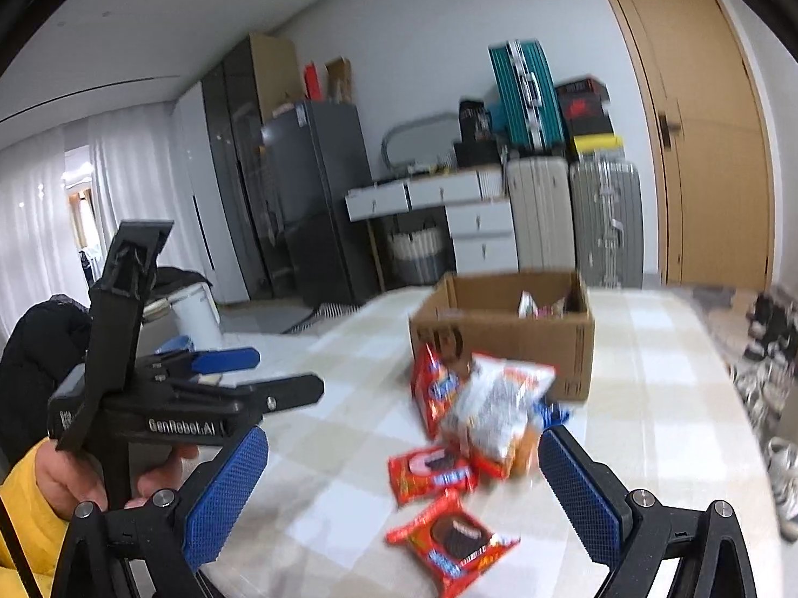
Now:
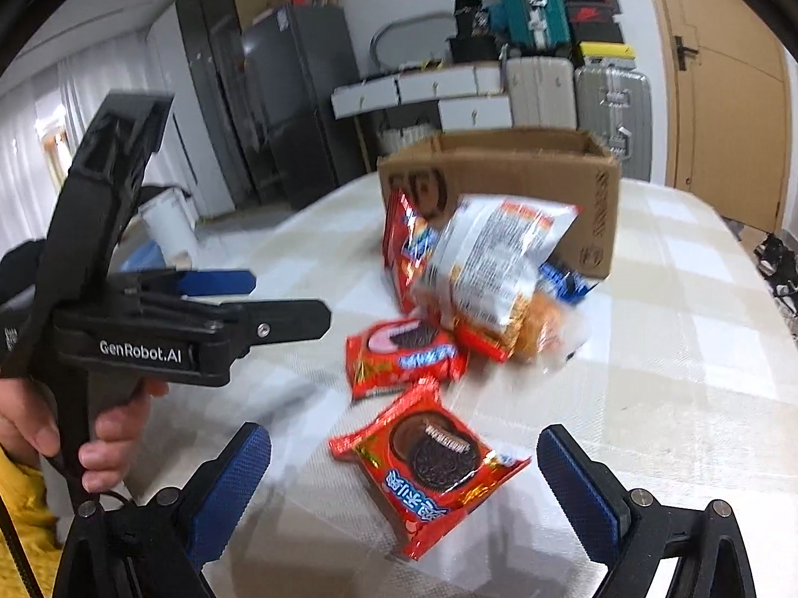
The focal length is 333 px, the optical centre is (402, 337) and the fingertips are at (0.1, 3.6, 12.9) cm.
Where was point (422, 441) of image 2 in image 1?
[451, 532]
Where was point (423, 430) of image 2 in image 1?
[451, 524]
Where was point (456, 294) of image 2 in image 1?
[471, 435]
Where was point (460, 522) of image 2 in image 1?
[476, 579]
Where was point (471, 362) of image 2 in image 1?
[481, 480]
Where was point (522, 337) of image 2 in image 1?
[516, 461]
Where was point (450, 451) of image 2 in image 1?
[469, 537]
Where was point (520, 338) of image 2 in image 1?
[514, 462]
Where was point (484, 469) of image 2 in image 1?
[491, 547]
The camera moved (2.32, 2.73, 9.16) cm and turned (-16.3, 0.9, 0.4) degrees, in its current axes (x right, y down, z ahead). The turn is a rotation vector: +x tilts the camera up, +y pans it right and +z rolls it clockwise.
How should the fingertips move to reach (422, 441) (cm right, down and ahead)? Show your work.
Match in image 1: (451, 532)
Lens distortion: too large to triangulate
Depth by eye ≈ 15.0 cm
Right of the camera ≈ 0.9 cm
Down from the camera ≈ 4.9 cm
From the fingertips = (right, down, depth) − fingertips = (0.9, 4.9, 15.0) − (0.1, 3.6, 12.9) = (0.8, 1.3, 2.1) cm
If I closed now, would that point be between the fingertips? no
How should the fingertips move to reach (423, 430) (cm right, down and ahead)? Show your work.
Match in image 1: (451, 524)
Lens distortion: too large to triangulate
Depth by eye ≈ 15.5 cm
Right of the camera ≈ 1.0 cm
Down from the camera ≈ 4.5 cm
From the fingertips = (right, down, depth) − fingertips = (1.0, 4.5, 15.5) − (0.1, 3.6, 12.9) = (0.9, 0.9, 2.6) cm
If I closed now, would that point be between the fingertips? no
